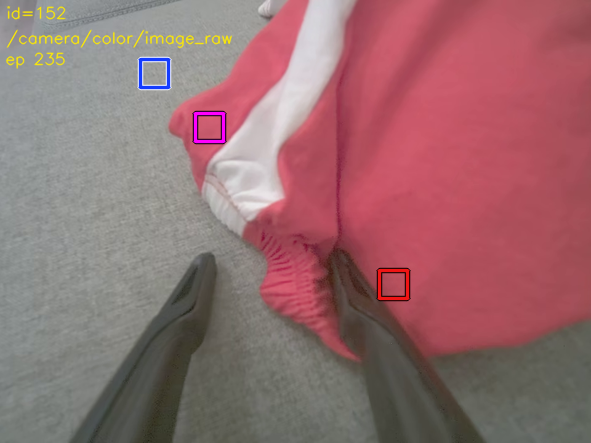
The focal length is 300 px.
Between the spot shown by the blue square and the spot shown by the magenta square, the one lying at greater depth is the spot shown by the blue square.
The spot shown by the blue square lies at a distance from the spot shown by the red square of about 170 mm.
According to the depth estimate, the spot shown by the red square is 87 mm from the camera.
